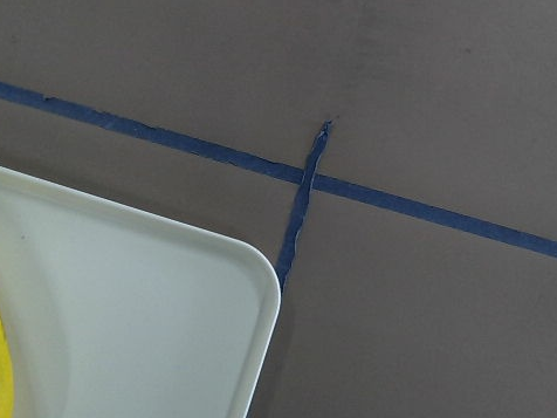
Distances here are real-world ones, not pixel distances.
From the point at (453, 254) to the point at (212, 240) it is 0.150 meters.
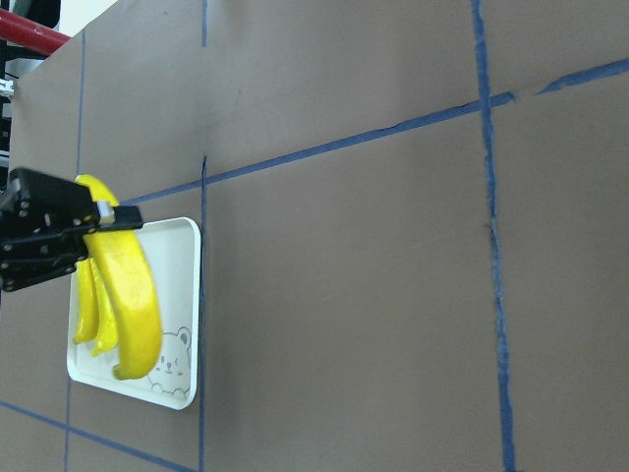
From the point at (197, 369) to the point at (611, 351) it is 0.489 meters.
